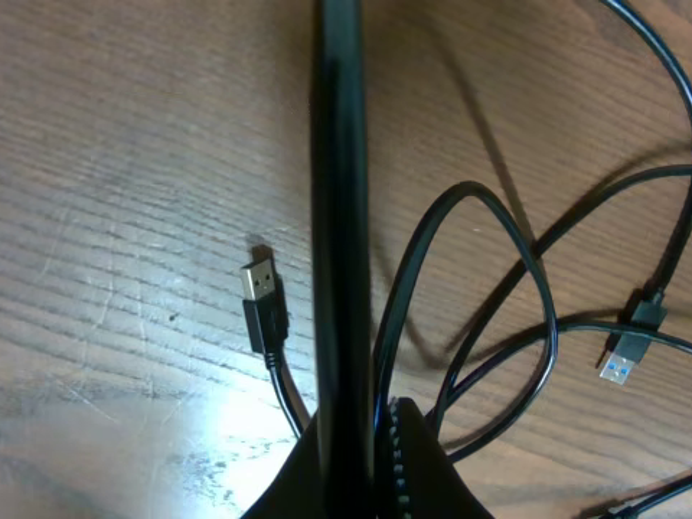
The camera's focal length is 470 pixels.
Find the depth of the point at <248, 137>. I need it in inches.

6.5 in

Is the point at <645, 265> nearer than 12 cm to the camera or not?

no

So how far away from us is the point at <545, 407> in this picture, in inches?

8.3 in

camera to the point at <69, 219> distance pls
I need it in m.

0.166 m

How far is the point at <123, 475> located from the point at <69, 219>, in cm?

10.6 cm

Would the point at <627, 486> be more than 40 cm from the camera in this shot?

no

